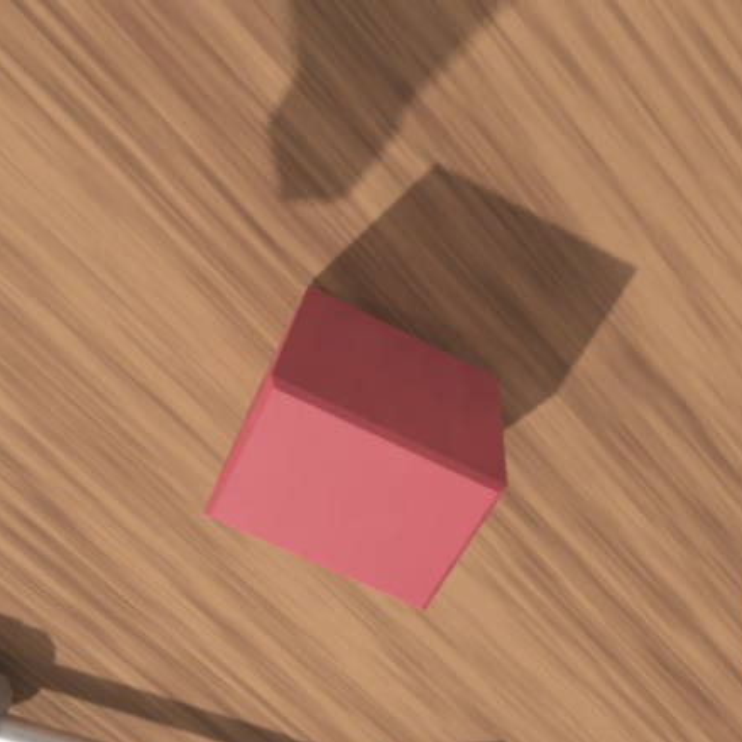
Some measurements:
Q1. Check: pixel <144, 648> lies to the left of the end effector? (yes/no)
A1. Yes

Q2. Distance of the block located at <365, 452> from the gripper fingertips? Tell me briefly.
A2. My estimate: 33 millimeters.

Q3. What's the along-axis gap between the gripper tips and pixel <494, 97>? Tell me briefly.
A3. Pixel <494, 97>: 65 millimeters.

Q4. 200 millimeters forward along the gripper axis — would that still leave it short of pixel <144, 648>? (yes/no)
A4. No

